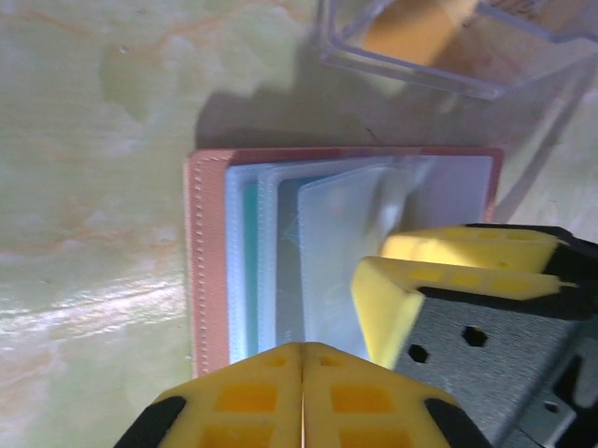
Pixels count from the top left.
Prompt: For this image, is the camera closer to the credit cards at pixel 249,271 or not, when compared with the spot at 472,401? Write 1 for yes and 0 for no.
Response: 0

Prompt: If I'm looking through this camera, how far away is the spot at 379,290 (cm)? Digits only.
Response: 12.0

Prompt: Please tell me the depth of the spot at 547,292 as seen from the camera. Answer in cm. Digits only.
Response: 9.4

